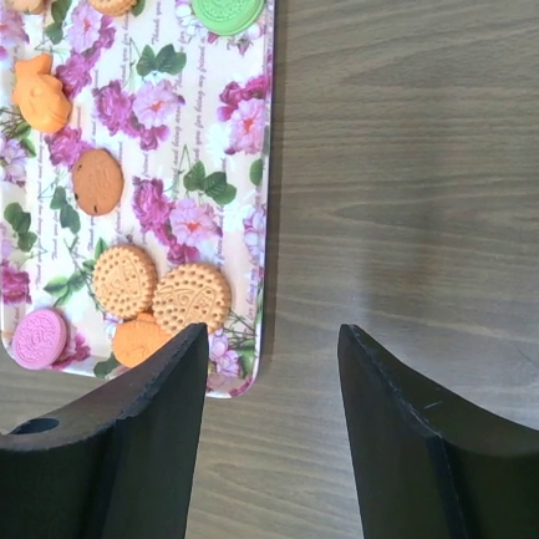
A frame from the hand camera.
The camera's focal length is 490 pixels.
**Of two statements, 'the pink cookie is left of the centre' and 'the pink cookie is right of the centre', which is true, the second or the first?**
The first.

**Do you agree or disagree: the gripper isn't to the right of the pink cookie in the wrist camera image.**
Disagree.

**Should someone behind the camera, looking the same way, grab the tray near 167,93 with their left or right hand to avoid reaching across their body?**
Left.

